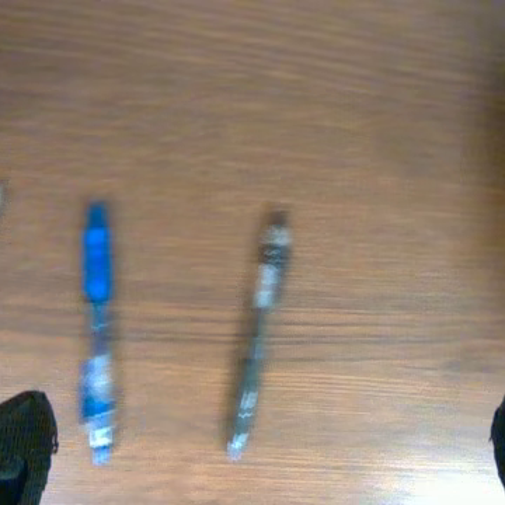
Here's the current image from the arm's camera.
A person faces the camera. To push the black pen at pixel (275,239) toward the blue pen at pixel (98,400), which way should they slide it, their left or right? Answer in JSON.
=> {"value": "right"}
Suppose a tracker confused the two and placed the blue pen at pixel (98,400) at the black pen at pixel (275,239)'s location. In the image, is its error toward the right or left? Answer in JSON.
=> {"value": "right"}
